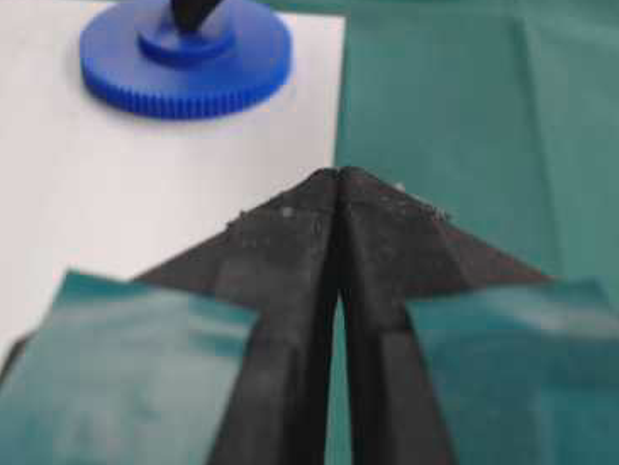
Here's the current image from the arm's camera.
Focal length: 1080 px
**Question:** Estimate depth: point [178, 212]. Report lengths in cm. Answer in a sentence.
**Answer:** The distance from the camera to point [178, 212] is 52.9 cm.

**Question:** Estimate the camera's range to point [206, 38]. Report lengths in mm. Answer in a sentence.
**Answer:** Point [206, 38] lies at roughly 608 mm from the camera.

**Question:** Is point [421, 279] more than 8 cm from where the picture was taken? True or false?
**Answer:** True.

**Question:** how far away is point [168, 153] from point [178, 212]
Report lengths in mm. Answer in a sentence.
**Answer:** Taking depth into account, point [178, 212] and point [168, 153] are 50 mm apart.

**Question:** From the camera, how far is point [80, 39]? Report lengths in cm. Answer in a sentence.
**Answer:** The depth of point [80, 39] is 62.4 cm.

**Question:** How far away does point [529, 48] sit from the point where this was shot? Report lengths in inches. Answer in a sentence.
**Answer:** In camera coordinates, point [529, 48] has a depth of 26.8 in.

